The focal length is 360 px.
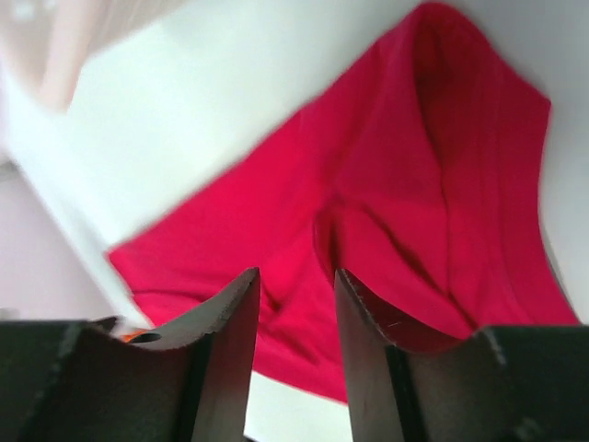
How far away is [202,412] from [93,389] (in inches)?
1.45

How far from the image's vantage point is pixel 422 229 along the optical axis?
0.631ft

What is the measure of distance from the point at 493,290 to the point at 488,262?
0.017m

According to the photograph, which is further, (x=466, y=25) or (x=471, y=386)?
(x=466, y=25)

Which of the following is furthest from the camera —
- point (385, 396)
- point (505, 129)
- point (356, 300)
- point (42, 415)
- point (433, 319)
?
point (433, 319)

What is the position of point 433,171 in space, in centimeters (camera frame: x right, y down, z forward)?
(6.7, -2.5, 17.4)

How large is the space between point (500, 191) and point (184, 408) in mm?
161

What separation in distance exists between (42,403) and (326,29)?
0.620 ft

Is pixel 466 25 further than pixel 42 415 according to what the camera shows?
Yes

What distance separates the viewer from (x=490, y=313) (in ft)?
0.612

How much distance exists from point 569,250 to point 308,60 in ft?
0.537

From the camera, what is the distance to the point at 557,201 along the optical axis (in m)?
0.158

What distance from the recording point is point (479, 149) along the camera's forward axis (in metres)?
0.160

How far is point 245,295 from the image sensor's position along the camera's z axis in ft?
0.373

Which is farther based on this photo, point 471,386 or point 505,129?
point 505,129

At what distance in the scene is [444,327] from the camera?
20.5 cm

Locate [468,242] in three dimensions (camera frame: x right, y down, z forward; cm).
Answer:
(8.7, 1.1, 17.9)

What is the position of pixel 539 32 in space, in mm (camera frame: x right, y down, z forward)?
(93, -73, 132)

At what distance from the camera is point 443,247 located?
0.622 ft

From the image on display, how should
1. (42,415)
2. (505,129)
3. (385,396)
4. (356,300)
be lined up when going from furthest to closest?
(505,129) → (356,300) → (385,396) → (42,415)

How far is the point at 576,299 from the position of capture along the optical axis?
6.69 inches

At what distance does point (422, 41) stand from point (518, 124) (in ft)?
0.179

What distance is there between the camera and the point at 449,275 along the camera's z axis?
0.634ft
